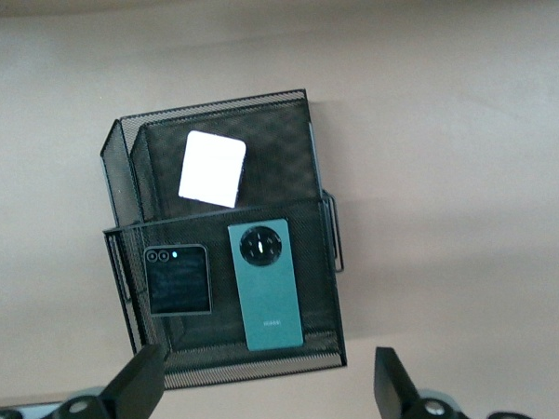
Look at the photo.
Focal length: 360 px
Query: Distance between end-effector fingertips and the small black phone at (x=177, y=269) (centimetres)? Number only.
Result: 27.9
